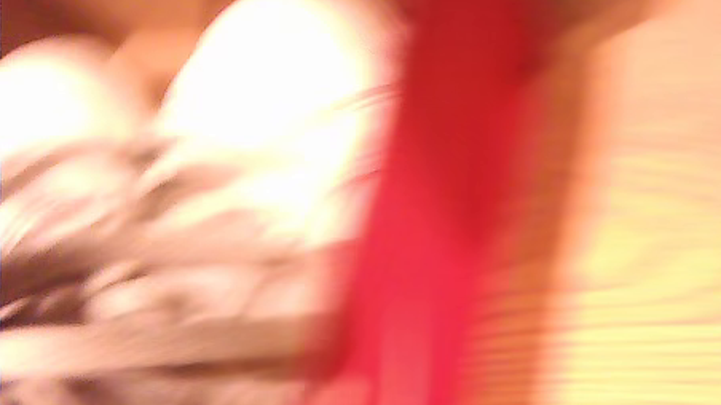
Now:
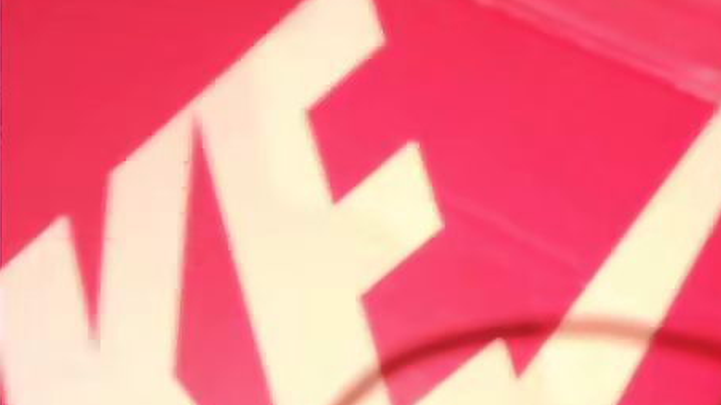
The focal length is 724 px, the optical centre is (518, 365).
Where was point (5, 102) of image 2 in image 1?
out of view
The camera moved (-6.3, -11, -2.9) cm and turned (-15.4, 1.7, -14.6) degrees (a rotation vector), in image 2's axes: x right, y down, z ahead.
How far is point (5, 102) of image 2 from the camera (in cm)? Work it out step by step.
Same point in image 1: out of view, so can't triangulate
Depth ≈ 24.0 cm
